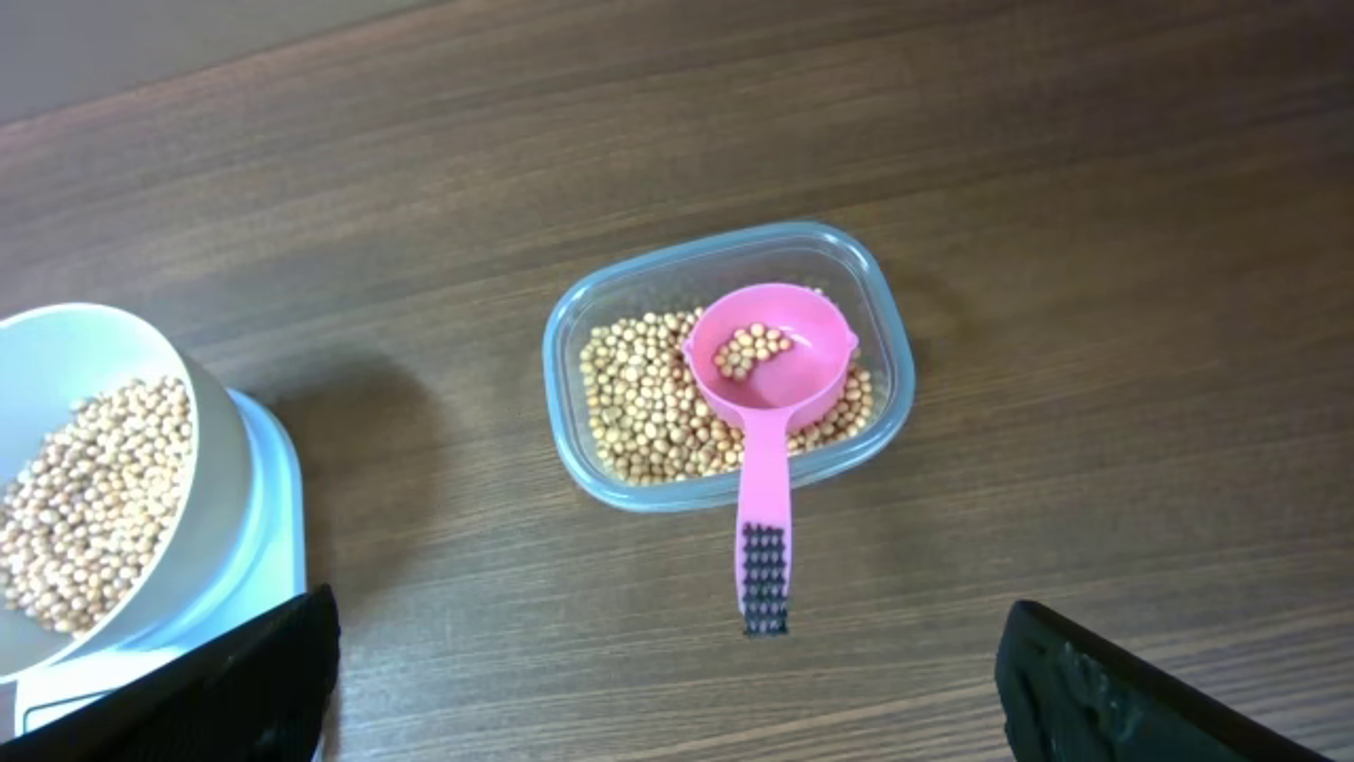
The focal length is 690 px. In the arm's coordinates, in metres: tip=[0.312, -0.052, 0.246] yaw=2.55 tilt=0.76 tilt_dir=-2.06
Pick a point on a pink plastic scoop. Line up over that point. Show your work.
Pink plastic scoop: at (758, 305)
Spot straight below the gripper: (724, 620)
Offset right in the picture ≈ 0.021 m
Offset up in the picture ≈ 0.148 m
Picture right, in the arm's axes = (cos(yaw), sin(yaw)) = (cos(2.55), sin(2.55)) = (-0.830, 0.558)
Picture up, in the arm's axes = (-sin(yaw), cos(yaw)) = (-0.558, -0.830)
Move = offset right · picture right + offset up · picture up = 0.021 · (-0.830, 0.558) + 0.148 · (-0.558, -0.830) = (-0.100, -0.111) m
Target = tip + move = (0.312, -0.052) + (-0.100, -0.111) = (0.212, -0.163) m
Length of the move = √((-0.100)² + (-0.111)²) = 0.149 m
Lined up already (within 0.02 m)? 0.149 ≥ 0.02, so no
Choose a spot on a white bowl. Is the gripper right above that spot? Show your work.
White bowl: at (77, 348)
Spot straight below the gripper: (724, 620)
Offset right in the picture ≈ -0.319 m
Offset up in the picture ≈ 0.124 m
Picture right, in the arm's axes = (cos(yaw), sin(yaw)) = (cos(2.55), sin(2.55)) = (-0.830, 0.558)
Picture up, in the arm's axes = (-sin(yaw), cos(yaw)) = (-0.558, -0.830)
Move = offset right · picture right + offset up · picture up = -0.319 · (-0.830, 0.558) + 0.124 · (-0.558, -0.830) = (0.196, -0.281) m
Target = tip + move = (0.312, -0.052) + (0.196, -0.281) = (0.508, -0.333) m
Length of the move = √(0.196² + (-0.281)²) = 0.343 m
Lined up (within 0.02 m)? 0.343 ≥ 0.02, so no
